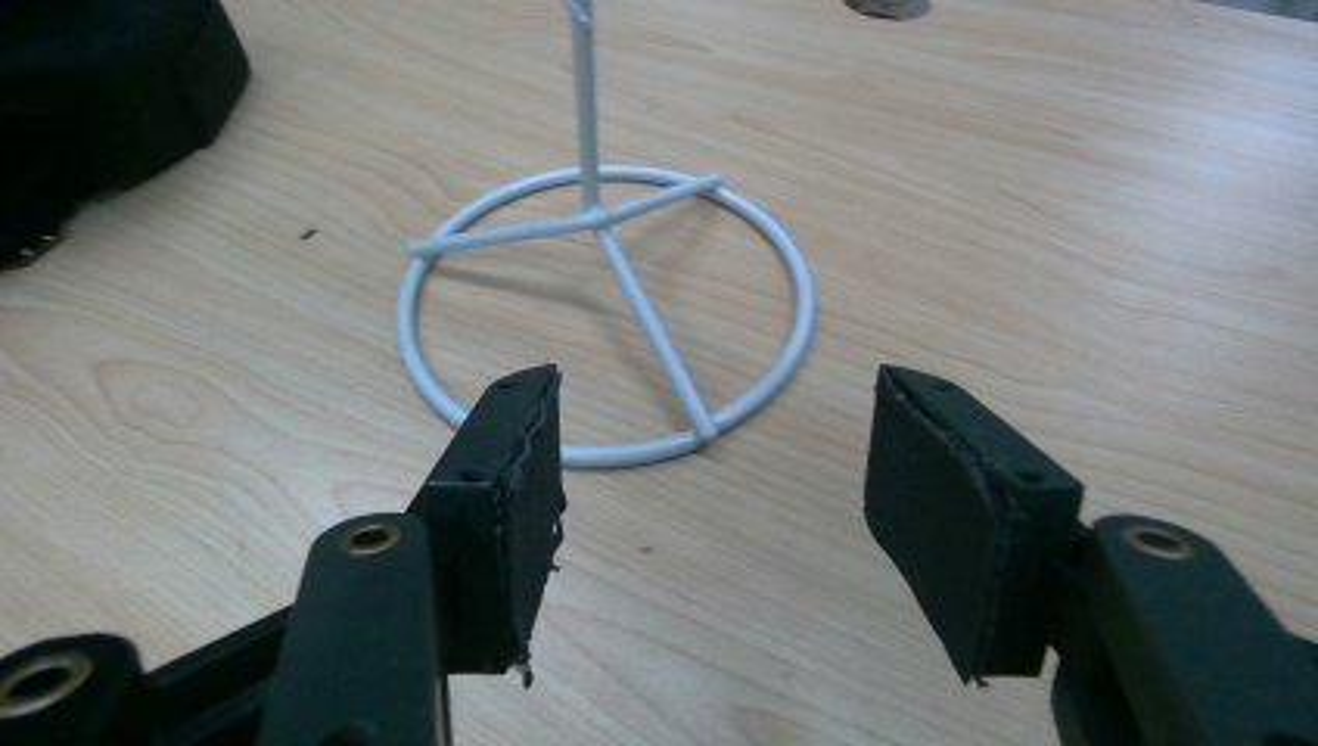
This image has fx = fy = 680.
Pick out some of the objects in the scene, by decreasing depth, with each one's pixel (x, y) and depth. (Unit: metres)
1. black fabric bag: [94, 94]; 0.242 m
2. white wire stand: [704, 427]; 0.185 m

